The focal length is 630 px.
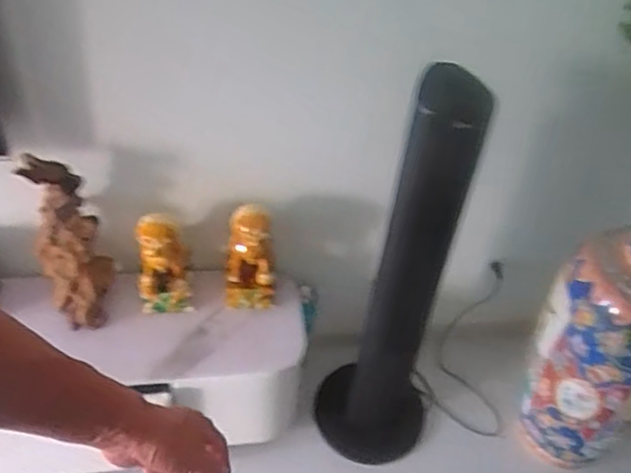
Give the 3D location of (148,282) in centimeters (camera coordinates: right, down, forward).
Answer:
(-36.3, 10.0, 141.3)

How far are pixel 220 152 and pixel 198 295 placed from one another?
0.372 metres

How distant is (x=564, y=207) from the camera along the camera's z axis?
145.2cm

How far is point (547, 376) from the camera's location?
1438 mm

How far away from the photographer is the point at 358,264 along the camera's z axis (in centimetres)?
155.6

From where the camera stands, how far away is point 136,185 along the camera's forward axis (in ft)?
4.481

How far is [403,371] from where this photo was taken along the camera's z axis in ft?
5.386

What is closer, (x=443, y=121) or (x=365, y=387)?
(x=443, y=121)

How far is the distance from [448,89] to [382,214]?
0.424 metres

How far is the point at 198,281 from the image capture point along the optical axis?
58.66 inches

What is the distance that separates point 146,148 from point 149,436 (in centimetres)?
80.6

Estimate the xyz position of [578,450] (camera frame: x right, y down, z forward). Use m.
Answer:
(0.633, 0.514, 1.489)

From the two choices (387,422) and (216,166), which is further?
(387,422)

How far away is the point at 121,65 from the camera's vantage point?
1.130 metres

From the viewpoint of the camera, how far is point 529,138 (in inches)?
54.19

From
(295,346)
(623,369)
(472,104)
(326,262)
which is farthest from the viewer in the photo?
(326,262)

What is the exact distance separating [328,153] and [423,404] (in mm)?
811

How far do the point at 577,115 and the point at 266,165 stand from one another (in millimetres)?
634

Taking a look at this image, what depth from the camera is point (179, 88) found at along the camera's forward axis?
1162 mm

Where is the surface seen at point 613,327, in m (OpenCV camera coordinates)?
(0.610, 0.185, 1.254)

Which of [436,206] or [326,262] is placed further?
[326,262]

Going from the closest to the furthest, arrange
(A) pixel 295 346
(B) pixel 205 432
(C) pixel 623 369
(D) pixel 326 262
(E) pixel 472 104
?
(B) pixel 205 432 < (E) pixel 472 104 < (C) pixel 623 369 < (A) pixel 295 346 < (D) pixel 326 262

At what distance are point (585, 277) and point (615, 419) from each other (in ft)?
1.083
